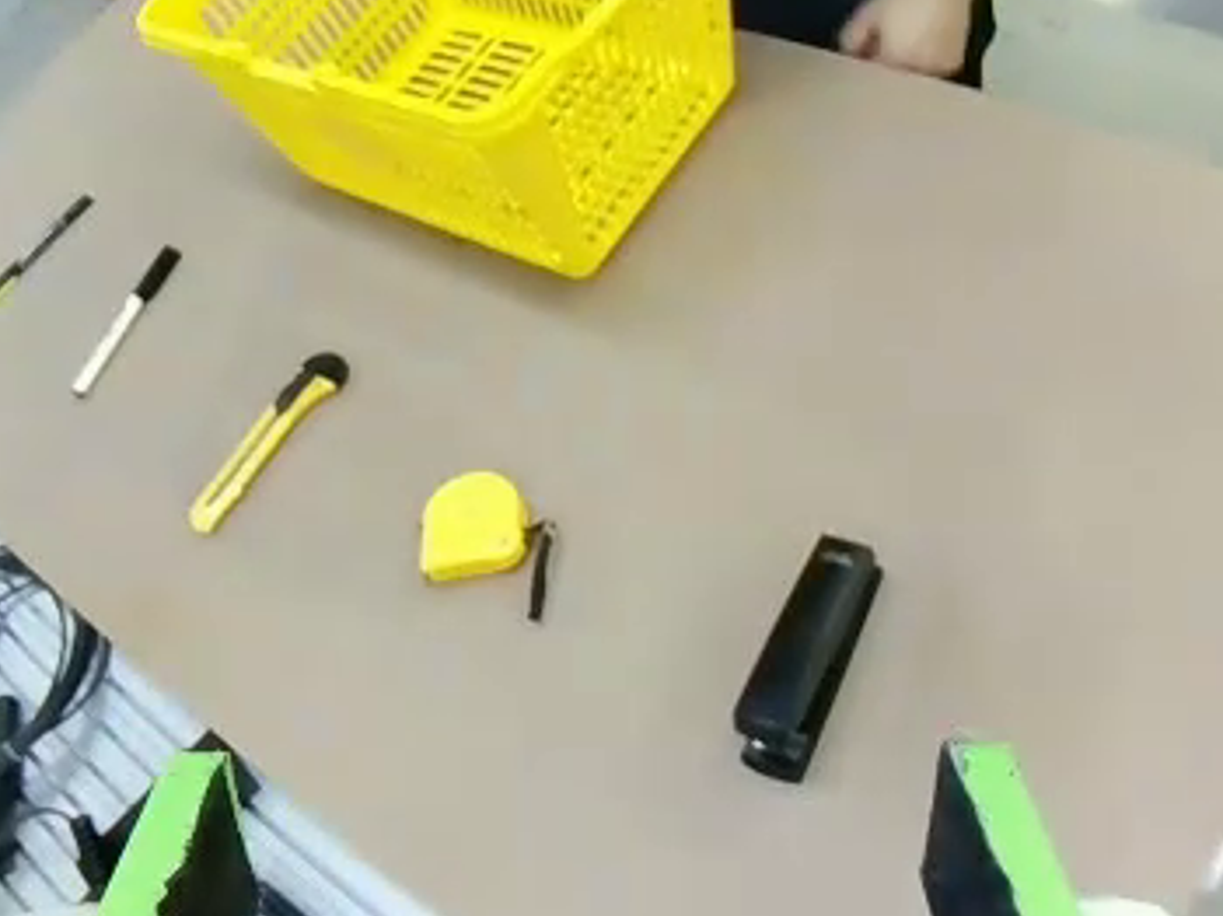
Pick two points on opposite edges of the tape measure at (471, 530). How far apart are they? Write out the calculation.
Real size ≈ 7.5 cm
Endpoints: (423, 512), (547, 558)
Size in pixels = √((547 − 423)² + (558 − 512)²) = 132 px
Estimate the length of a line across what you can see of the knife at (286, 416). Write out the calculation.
Real size ≈ 14.4 cm
Endpoints: (193, 521), (340, 357)
Size in pixels = √((340 − 193)² + (521 − 357)²) = 220 px
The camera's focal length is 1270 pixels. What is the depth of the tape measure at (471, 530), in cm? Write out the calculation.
Distance from the camera = focal length × real size / size in pixels = 1270 × 7.5 / 132 = 72.2 cm
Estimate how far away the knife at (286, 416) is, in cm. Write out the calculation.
Distance from the camera = focal length × real size / size in pixels = 1270 × 14.4 / 220 = 83.1 cm
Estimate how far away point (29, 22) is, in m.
3.166
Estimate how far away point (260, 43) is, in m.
0.878
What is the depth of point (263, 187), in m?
0.963
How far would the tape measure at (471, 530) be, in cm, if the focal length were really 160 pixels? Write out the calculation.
Distance from the camera = focal length × real size / size in pixels = 160 × 7.5 / 132 = 9.1 cm
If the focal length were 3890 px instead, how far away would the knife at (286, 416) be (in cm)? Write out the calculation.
Distance from the camera = focal length × real size / size in pixels = 3890 × 14.4 / 220 = 254.6 cm
